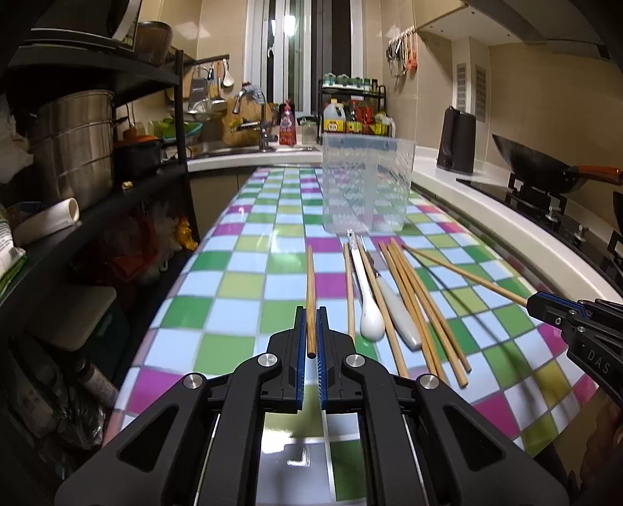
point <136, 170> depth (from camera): 59.3 cm
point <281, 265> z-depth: 29.2 cm
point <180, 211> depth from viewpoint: 91.5 cm
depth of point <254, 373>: 6.6 cm
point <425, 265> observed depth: 29.6 cm
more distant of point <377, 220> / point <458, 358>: point <377, 220>
